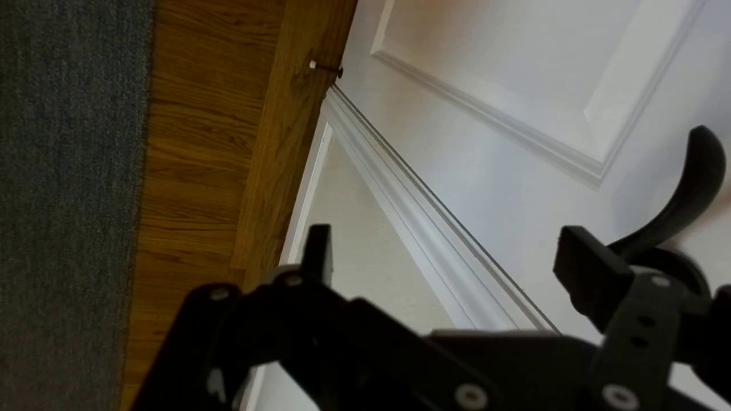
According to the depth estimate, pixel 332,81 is 1.18 m from the camera.
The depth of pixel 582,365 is 0.09 m.
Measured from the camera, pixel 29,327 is 1.26 m away.
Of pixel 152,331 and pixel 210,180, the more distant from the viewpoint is pixel 152,331.
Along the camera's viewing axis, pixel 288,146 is 1.23 m out.
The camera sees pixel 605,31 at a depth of 0.33 m.
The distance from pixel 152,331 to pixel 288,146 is 0.78 m.
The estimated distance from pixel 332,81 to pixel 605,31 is 0.92 m.
